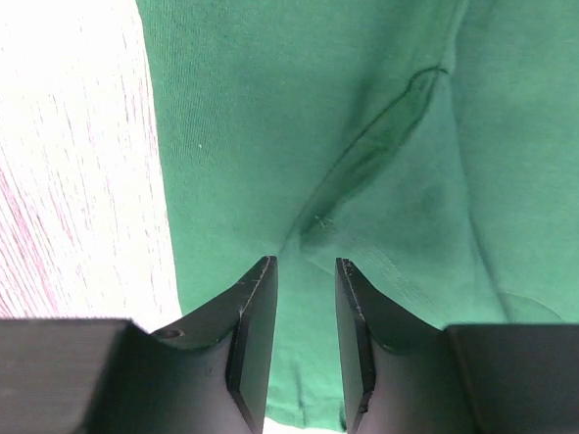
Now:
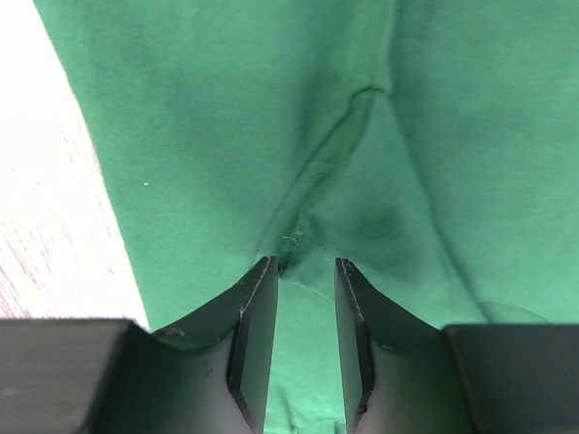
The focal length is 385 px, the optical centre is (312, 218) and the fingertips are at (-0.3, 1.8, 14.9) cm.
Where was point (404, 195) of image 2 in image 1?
[446, 178]
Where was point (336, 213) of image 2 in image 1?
[379, 190]
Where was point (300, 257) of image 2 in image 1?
[331, 236]
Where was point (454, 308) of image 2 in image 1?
[477, 294]
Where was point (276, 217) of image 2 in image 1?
[317, 194]
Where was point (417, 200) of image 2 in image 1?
[457, 184]
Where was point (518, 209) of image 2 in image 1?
[547, 203]
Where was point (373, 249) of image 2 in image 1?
[407, 231]
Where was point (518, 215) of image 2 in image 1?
[547, 209]
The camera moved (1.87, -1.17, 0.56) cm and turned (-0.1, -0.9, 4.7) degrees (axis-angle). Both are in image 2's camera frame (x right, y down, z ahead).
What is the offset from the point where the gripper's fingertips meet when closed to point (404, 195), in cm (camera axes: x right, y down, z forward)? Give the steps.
Same point in image 1: (446, 178)
Lens distortion: small
With the camera's turn undone = (446, 178) rotated by (0.1, 0.9, -4.7) degrees = (449, 166)
Shift in x = 449 - 404 = 45 px
Pixels from centre = 449 - 312 = 137 px
Depth = (focal length * move right - pixels from centre * move ahead) / shift = (385 * 1.87 - 137 * 0.56) / 45 = (719.95 - 76.72) / 45 = 643.23 / 45 = 14.3 cm
Right of the camera = (x - centre x) * depth / focal length = (404 - 312) * 14.3 / 385 = 3.4 cm
Down from the camera = (y - centre y) * depth / focal length = (195 - 218) * 14.3 / 385 = -0.9 cm
Offset = (right, down, depth) - fingertips = (3.4, -0.9, 14.3) - (-0.3, 1.8, 14.9) = (3.7, -2.7, -0.6) cm
Would the fingertips close on that exact spot? no
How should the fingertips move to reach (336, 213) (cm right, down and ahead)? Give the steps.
Same point in image 1: (379, 190)
Lens distortion: small
With the camera's turn undone = (379, 190) rotated by (0.1, 0.9, -4.7) degrees = (383, 184)
Shift in x = 383 - 336 = 47 px
Pixels from centre = 383 - 312 = 71 px
Depth = (focal length * move right - pixels from centre * move ahead) / shift = (385 * 1.87 - 71 * 0.56) / 47 = (719.95 - 39.76) / 47 = 680.19 / 47 = 14.5 cm
Right of the camera = (x - centre x) * depth / focal length = (336 - 312) * 14.5 / 385 = 0.9 cm
Down from the camera = (y - centre y) * depth / focal length = (213 - 218) * 14.5 / 385 = -0.2 cm
Offset = (right, down, depth) - fingertips = (0.9, -0.2, 14.5) - (-0.3, 1.8, 14.9) = (1.2, -2.0, -0.4) cm
Would the fingertips close on that exact spot? maybe
